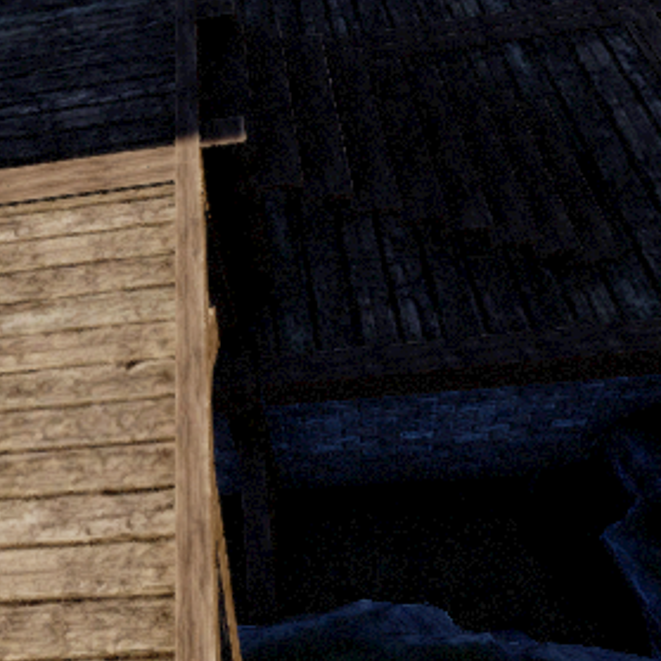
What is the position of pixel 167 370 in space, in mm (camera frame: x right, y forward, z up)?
(-875, 4023, -201)

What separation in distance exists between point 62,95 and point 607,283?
178 inches

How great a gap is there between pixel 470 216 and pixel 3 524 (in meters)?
3.89

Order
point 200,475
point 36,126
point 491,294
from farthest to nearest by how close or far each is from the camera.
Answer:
point 491,294, point 36,126, point 200,475

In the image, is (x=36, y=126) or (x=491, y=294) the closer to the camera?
(x=36, y=126)

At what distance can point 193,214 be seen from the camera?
4.50 metres

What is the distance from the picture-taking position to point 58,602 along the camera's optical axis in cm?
348

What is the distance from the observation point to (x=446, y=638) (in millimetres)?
6239

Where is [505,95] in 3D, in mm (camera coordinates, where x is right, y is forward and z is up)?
(1562, 7118, 2175)

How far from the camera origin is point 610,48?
26.3 ft

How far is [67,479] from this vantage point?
12.3ft

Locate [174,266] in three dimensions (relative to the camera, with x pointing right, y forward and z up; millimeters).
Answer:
(-917, 4348, 373)

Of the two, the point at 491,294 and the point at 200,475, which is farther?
the point at 491,294

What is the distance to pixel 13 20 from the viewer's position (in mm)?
5658

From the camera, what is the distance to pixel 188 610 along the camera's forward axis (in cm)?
344

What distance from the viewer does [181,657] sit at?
3.36 metres

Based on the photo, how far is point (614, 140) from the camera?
24.2ft

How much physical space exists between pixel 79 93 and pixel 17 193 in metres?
1.01

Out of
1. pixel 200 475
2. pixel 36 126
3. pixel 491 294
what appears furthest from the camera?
pixel 491 294

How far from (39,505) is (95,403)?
21.9 inches

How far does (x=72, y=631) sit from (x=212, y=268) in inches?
103

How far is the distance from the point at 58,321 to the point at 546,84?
18.6ft
